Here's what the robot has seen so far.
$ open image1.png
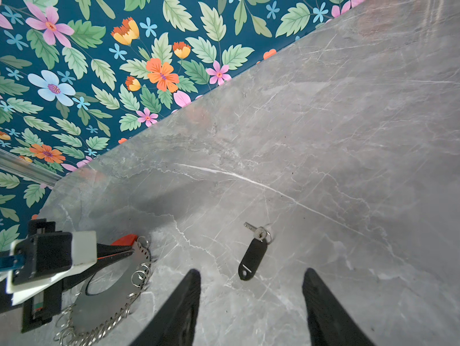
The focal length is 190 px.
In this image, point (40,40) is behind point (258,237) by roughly 20.9 cm.
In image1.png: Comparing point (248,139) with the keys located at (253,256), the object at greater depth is point (248,139).
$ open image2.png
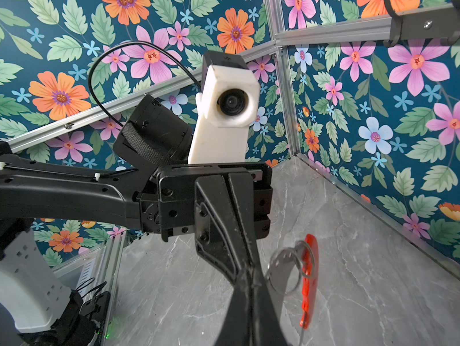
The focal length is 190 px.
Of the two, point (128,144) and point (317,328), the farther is point (317,328).
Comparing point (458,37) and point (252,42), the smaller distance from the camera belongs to point (458,37).
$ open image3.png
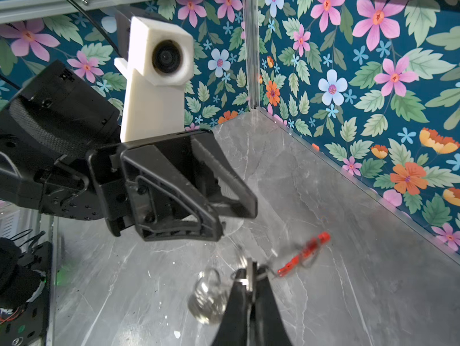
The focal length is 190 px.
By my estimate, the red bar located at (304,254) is 40.7 cm from the camera.
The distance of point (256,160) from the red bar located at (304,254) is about 29.5 cm.
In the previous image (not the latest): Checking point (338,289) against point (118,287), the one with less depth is point (338,289).
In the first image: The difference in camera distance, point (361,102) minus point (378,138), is 3.4 cm.
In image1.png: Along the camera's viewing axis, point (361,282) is 16.5 cm out.
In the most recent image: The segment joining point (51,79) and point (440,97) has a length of 53.8 cm.
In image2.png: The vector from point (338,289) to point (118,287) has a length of 58.3 cm.
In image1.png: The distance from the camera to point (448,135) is 17.3 cm.
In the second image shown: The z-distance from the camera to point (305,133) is 70.8 cm.
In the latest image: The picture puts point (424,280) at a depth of 34.0 cm.
